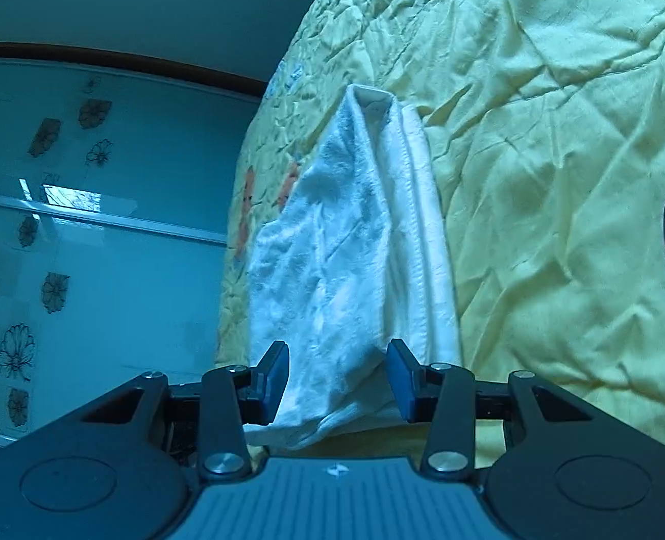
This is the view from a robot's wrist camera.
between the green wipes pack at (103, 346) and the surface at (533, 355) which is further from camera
can't see any green wipes pack
